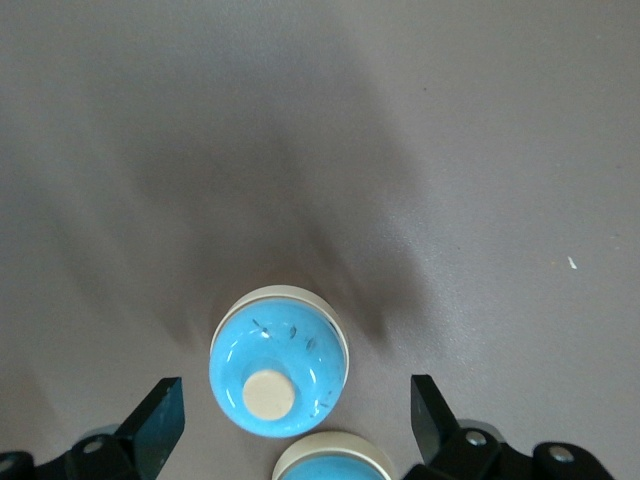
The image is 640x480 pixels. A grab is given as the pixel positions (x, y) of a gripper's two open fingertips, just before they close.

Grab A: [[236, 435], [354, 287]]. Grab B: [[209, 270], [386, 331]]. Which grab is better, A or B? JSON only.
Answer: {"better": "A", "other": "slips"}

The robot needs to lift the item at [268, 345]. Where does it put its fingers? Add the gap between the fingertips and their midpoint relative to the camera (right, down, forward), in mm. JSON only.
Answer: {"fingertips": [[192, 322], [366, 383]], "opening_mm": 82, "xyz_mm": [-19, 50, 172]}

